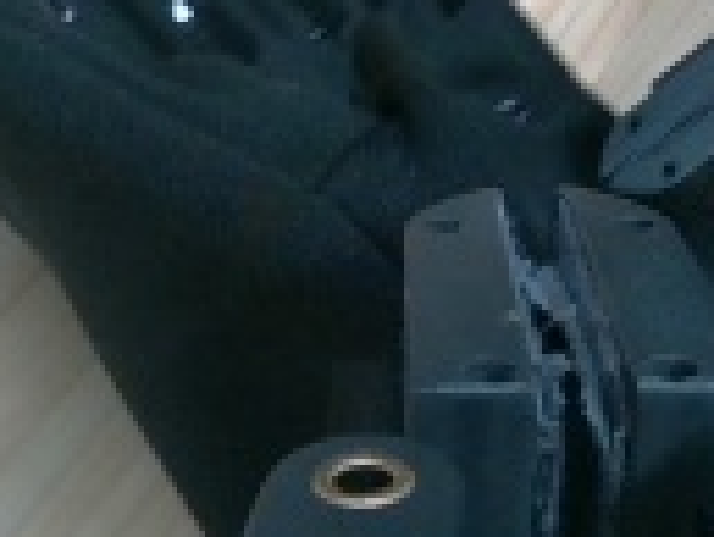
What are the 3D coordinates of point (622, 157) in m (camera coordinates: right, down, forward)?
(0.052, -0.021, 0.231)

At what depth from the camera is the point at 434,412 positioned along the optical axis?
0.084m

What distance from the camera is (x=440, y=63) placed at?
0.249 metres

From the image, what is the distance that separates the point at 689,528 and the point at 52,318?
138mm

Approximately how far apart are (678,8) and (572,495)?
0.233 m

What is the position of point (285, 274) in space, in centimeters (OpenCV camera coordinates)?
(-0.9, 0.1, 16.2)

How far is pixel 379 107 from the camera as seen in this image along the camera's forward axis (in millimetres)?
238

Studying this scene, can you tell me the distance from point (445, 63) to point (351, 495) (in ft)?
0.597

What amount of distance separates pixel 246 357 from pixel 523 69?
0.384ft

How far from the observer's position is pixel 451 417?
8.4 cm

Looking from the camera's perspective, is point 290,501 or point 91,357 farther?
point 91,357

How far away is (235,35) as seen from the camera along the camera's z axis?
0.237 meters

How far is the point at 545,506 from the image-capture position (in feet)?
0.285

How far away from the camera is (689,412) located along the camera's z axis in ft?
0.273

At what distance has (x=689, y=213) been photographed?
0.813 ft

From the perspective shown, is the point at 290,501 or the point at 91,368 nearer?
the point at 290,501

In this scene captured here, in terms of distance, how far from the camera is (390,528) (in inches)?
2.84

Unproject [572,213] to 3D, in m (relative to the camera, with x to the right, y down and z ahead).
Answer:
(0.022, -0.005, 0.119)

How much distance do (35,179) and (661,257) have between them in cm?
9.9

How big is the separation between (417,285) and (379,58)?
0.482 feet
